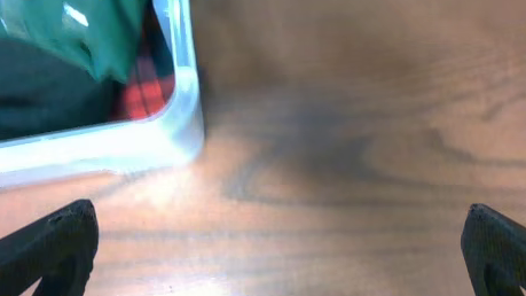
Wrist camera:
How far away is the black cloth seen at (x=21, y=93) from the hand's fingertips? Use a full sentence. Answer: From the end effector fingertips to the black cloth seen at (x=21, y=93) it is 8.7 in.
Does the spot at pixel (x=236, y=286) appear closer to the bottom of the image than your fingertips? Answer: Yes.
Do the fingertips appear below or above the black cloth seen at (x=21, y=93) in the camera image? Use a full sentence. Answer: In the camera image, the fingertips are below the black cloth seen at (x=21, y=93).
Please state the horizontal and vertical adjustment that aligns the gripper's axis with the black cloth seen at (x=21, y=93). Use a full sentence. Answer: The sideways and vertical offset from the gripper's axis to the black cloth seen at (x=21, y=93) is 6.5 in to the left and 1.0 in down.
